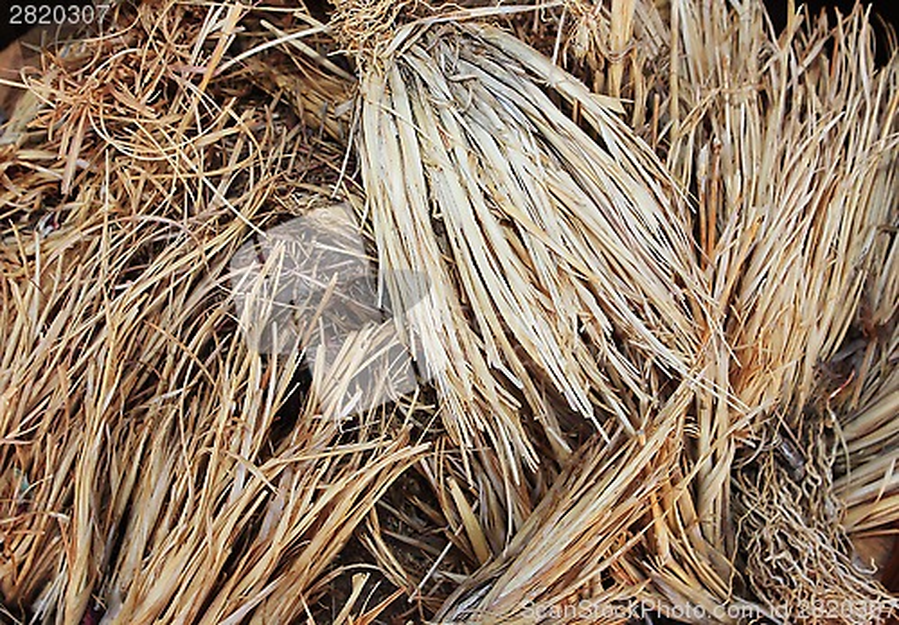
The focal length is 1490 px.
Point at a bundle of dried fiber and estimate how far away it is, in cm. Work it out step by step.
Pixel: (520, 239)
Edge pixels: (416, 27), (628, 430)
Span in pixels = sqrt((628 - 416)^2 + (430 - 27)^2) = 455 px
True span: about 21.0 cm
Distance from the camera = focal length * true span / span in pixels = 1490 * 21.0 / 455 = 68.8 cm
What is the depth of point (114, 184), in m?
0.729
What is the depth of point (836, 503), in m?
0.727
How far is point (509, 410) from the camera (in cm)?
69.8
